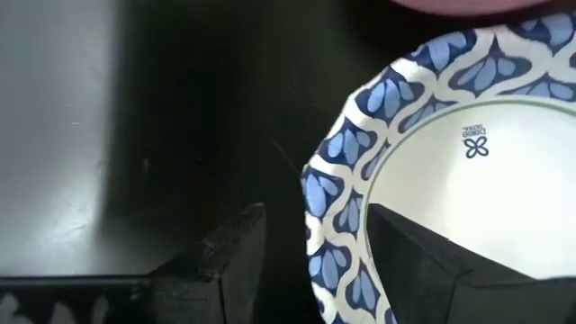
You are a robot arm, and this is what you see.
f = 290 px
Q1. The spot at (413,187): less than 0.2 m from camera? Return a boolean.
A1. True

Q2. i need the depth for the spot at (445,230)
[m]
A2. 0.154

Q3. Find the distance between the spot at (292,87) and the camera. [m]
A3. 0.176

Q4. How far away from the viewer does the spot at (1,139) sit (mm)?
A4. 254

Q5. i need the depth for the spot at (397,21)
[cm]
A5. 15.6

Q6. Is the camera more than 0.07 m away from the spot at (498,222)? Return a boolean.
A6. True

